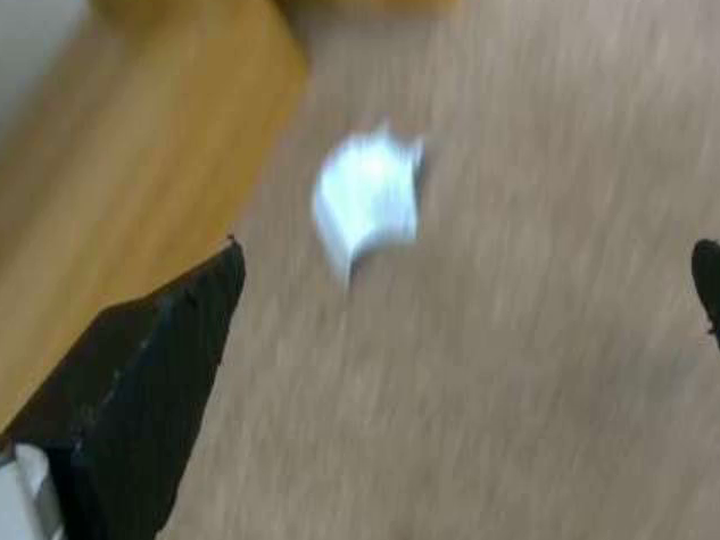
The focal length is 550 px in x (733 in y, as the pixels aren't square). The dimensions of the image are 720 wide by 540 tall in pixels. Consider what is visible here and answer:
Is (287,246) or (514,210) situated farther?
(287,246)

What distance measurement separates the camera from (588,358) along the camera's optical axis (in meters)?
0.35

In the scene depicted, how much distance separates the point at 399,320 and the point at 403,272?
3.5 centimetres

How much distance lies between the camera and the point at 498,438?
0.36m

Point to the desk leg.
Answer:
[165,84]

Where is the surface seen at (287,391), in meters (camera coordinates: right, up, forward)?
(-0.060, -0.076, 0.473)

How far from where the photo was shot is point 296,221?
563 mm

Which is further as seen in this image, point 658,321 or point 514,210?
point 514,210

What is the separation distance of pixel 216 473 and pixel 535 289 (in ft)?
0.93

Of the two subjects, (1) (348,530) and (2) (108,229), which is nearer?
(1) (348,530)

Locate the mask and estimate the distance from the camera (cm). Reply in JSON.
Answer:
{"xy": [370, 198], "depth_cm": 49.4}

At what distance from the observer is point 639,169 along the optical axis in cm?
38.6

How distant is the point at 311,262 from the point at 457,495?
0.23 metres

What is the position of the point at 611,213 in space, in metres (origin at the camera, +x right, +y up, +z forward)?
(0.184, 0.032, 0.384)

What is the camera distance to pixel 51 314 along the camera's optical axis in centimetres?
53.1

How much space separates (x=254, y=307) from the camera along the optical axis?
21.18 inches

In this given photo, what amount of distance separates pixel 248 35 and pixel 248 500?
36.5 centimetres

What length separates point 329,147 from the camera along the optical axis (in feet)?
1.93

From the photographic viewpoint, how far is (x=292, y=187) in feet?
1.93
